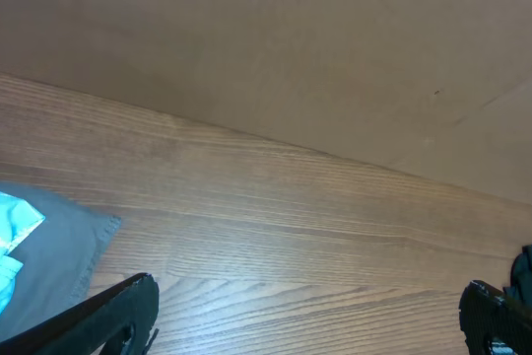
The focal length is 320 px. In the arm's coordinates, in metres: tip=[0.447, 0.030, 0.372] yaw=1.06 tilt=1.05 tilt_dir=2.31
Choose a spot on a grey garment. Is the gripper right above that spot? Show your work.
Grey garment: at (49, 258)
Going straight down, the gripper lands at: (160, 338)
Error right in the image ≈ -0.125 m
Error up in the image ≈ 0.066 m
Image right, in the arm's axes = (cos(yaw), sin(yaw)) = (cos(1.06), sin(1.06)) = (0.489, 0.872)
Image up, in the arm's axes = (-sin(yaw), cos(yaw)) = (-0.872, 0.489)
Move = error right * image right + error up * image up = -0.125 * (0.489, 0.872) + 0.066 * (-0.872, 0.489) = (-0.119, -0.077) m
New position = tip + move = (0.447, 0.030) + (-0.119, -0.077) = (0.328, -0.047) m
Length of the move = sqrt((-0.119)^2 + (-0.077)^2) = 0.142 m
Lined up (within 0.02 m)? 0.142 >= 0.02, so no
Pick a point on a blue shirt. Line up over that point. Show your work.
Blue shirt: at (10, 235)
Going straight down, the gripper lands at: (160, 338)
Error right in the image ≈ -0.160 m
Error up in the image ≈ 0.082 m
Image right, in the arm's axes = (cos(yaw), sin(yaw)) = (cos(1.06), sin(1.06)) = (0.489, 0.872)
Image up, in the arm's axes = (-sin(yaw), cos(yaw)) = (-0.872, 0.489)
Move = error right * image right + error up * image up = -0.160 * (0.489, 0.872) + 0.082 * (-0.872, 0.489) = (-0.150, -0.099) m
New position = tip + move = (0.447, 0.030) + (-0.150, -0.099) = (0.297, -0.069) m
Length of the move = sqrt((-0.150)^2 + (-0.099)^2) = 0.180 m
Lined up before moving (within 0.02 m)? 0.180 >= 0.02, so no
